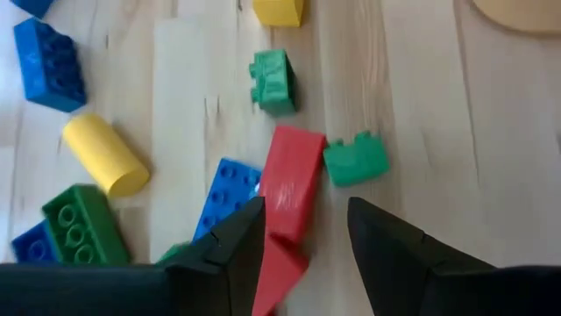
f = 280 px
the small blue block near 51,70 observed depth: 20.9cm
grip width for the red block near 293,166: 3.2cm
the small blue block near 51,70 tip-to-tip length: 6.6cm
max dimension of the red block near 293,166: 6.1cm
